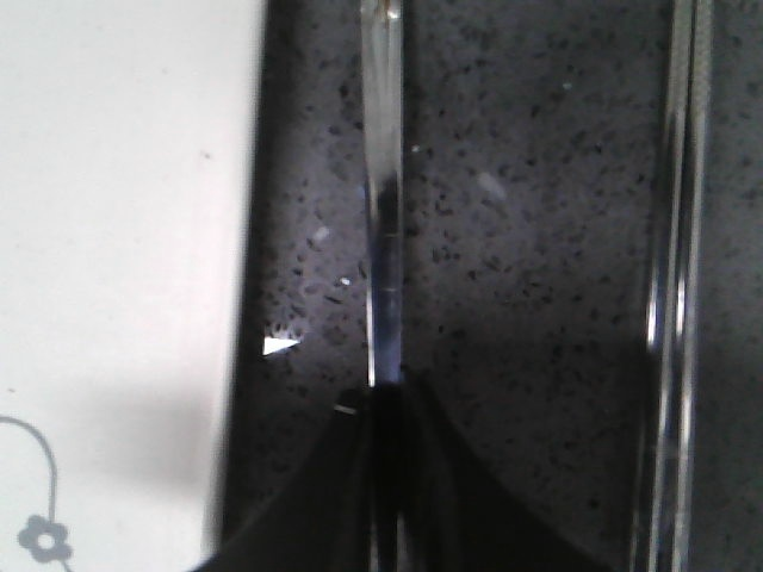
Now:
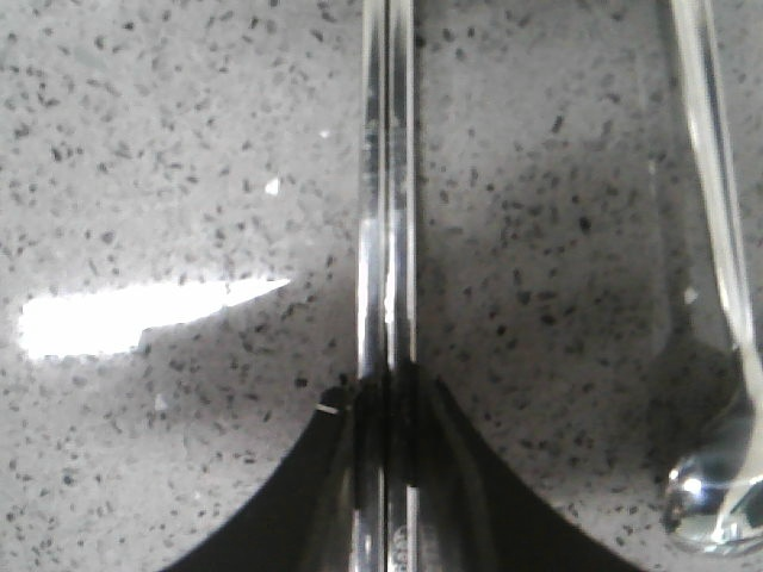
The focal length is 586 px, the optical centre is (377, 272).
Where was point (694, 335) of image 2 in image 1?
out of view
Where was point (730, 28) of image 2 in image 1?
out of view
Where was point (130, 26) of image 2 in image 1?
[532, 164]
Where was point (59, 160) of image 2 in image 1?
[438, 262]
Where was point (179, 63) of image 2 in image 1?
[565, 201]
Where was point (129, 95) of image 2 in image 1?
[514, 220]
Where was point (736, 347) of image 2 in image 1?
out of view
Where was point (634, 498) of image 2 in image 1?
out of view
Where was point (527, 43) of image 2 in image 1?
out of view
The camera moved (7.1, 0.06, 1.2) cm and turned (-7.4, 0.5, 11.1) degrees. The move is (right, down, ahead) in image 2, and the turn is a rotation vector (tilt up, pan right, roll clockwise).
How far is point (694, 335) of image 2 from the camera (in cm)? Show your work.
Same point in image 1: out of view, so can't triangulate
Depth ≈ 12.4 cm
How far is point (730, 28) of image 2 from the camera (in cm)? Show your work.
Same point in image 1: out of view, so can't triangulate
Depth ≈ 11.2 cm
